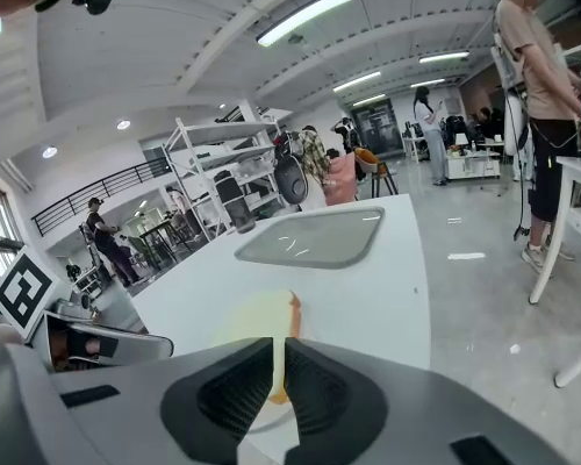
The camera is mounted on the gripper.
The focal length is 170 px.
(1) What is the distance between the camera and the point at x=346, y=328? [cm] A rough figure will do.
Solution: Around 17 centimeters
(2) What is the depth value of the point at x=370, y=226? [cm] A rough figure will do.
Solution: Around 36 centimeters
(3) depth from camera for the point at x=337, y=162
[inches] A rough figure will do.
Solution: Around 97 inches
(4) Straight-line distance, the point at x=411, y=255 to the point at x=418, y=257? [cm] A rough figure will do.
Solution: Around 1 centimeter
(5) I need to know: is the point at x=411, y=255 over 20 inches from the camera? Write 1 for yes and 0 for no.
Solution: 0
